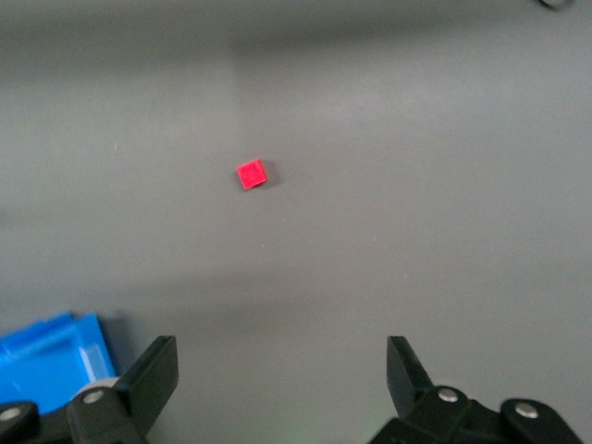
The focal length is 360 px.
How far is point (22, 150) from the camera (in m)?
0.591
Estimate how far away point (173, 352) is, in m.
0.150
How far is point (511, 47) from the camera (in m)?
0.548
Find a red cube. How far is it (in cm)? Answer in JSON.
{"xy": [252, 174], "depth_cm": 57.9}
